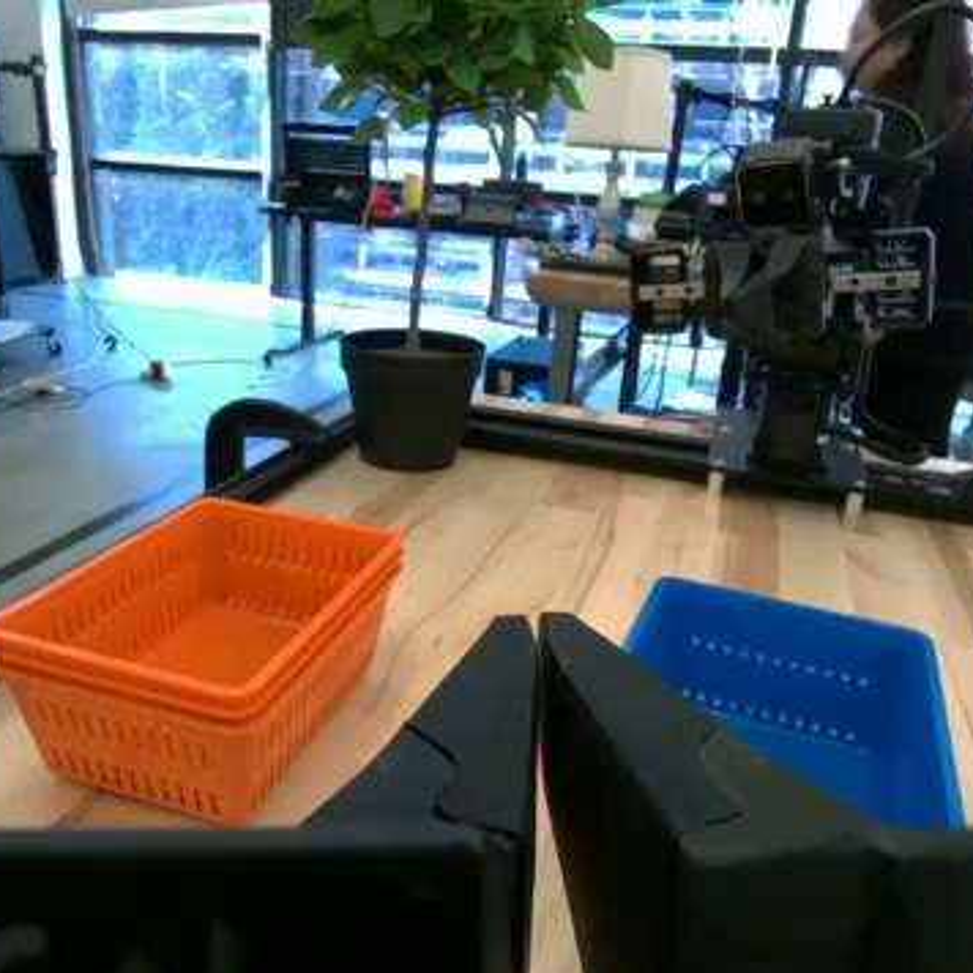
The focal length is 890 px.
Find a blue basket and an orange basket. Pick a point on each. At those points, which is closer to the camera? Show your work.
Blue basket: pixel (810, 679), depth ≈ 37.9 cm
Orange basket: pixel (228, 640), depth ≈ 43.9 cm
Comparison: 37.9 < 43.9
Closer: blue basket
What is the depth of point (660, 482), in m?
0.737
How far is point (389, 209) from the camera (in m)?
4.355
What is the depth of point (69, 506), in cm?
285.0
